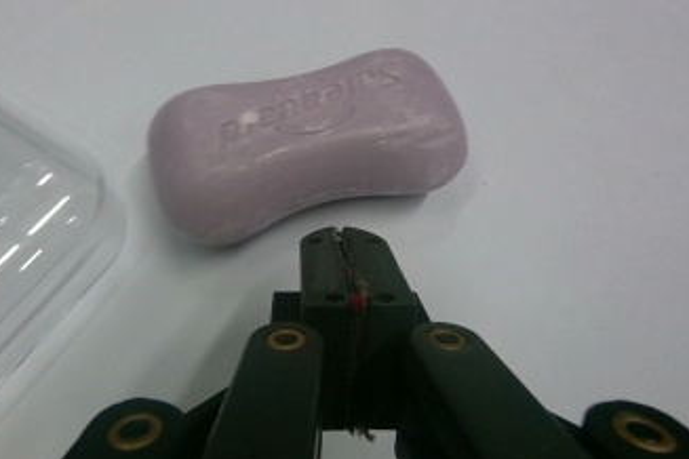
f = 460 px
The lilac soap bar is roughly four centimetres across.
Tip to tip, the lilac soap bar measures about nine centimetres.
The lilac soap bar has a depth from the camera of twelve centimetres.
